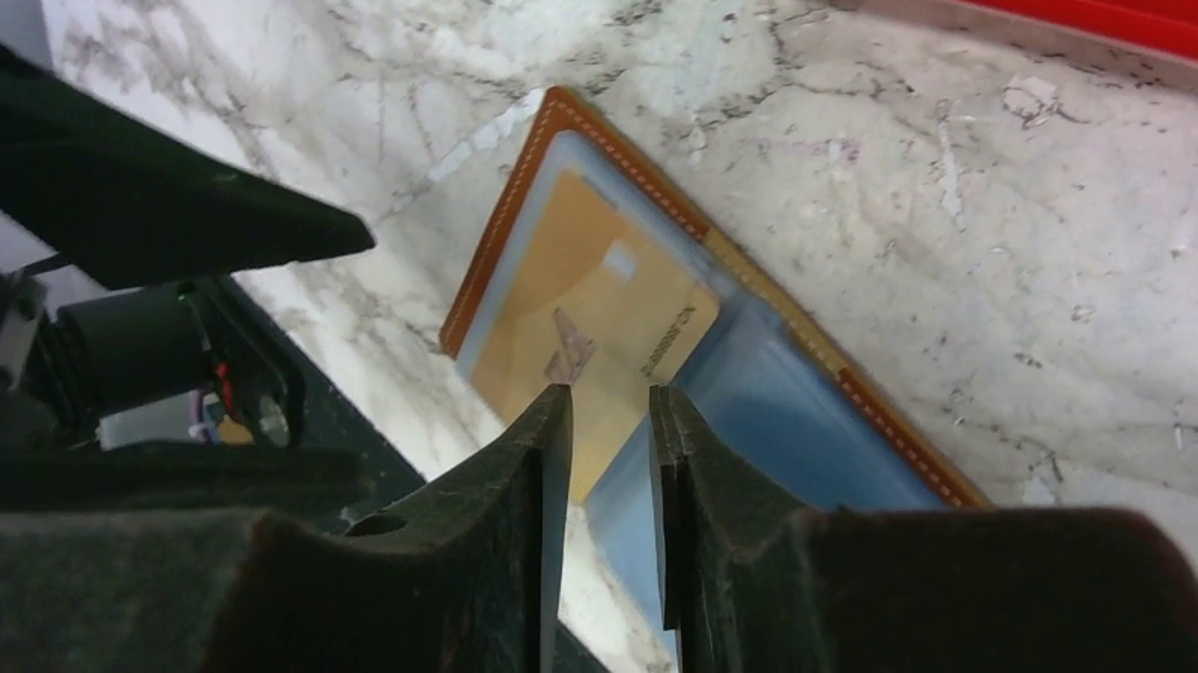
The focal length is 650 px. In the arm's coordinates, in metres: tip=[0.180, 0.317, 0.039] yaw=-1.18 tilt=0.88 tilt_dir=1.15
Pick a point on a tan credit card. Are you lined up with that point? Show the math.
Tan credit card: pixel (608, 313)
Spot straight below the gripper: (658, 375)
Error right in the picture ≈ -0.016 m
Error up in the picture ≈ 0.014 m
Picture right, in the arm's axes = (cos(yaw), sin(yaw)) = (cos(-1.18), sin(-1.18)) = (0.381, -0.925)
Picture up, in the arm's axes = (-sin(yaw), cos(yaw)) = (0.925, 0.381)
Move = error right * picture right + error up * picture up = -0.016 * (0.381, -0.925) + 0.014 * (0.925, 0.381) = (0.007, 0.020) m
New position = tip + move = (0.180, 0.317) + (0.007, 0.020) = (0.187, 0.337) m
Length of the move = sqrt(0.007^2 + 0.020^2) = 0.021 m
Lined up (within 0.02 m)? 0.021 >= 0.02, so no
